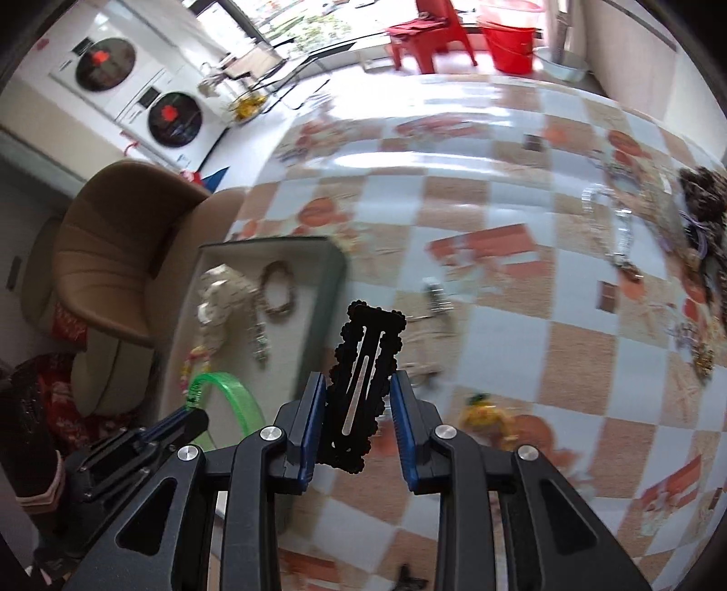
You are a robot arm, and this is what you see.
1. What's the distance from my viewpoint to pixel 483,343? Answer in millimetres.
195
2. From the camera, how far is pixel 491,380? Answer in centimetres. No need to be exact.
18
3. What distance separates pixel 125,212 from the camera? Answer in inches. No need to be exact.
24
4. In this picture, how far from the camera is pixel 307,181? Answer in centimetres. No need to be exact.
32
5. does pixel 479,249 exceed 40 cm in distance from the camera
No
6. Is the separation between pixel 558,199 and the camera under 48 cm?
Yes
